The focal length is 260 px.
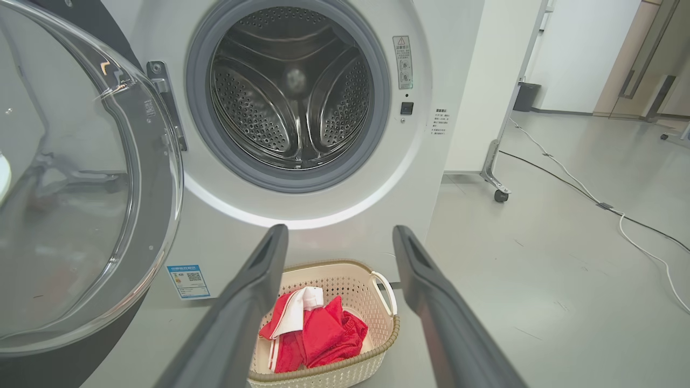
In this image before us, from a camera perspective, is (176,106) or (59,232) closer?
(59,232)

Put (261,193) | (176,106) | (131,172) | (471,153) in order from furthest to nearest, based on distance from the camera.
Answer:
(471,153), (261,193), (176,106), (131,172)

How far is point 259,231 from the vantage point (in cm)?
52.4

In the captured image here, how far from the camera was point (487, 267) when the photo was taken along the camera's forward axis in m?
0.793

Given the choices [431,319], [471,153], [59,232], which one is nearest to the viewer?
[431,319]

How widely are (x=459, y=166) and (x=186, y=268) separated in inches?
44.88

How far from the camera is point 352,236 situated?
1.867 feet

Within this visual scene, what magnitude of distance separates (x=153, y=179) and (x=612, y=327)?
3.291 feet

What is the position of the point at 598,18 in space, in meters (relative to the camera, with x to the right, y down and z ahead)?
(2.499, -1.914, 2.378)

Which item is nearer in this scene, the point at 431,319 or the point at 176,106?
the point at 431,319

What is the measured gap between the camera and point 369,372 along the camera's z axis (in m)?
0.451

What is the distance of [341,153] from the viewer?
1.658ft

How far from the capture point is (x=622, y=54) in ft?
8.450

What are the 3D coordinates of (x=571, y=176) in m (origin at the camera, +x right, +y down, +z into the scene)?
(1.260, -0.192, 1.413)

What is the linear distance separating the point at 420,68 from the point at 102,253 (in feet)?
1.622

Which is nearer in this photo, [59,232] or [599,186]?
[59,232]

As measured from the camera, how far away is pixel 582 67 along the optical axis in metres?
2.639

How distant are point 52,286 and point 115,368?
411 mm

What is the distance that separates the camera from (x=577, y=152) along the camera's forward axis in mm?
1796

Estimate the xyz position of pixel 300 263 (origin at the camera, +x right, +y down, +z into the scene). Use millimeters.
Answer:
(-99, 118, 586)

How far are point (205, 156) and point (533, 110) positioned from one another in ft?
11.723

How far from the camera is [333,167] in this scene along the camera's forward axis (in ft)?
1.639

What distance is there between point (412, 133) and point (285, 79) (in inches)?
17.58
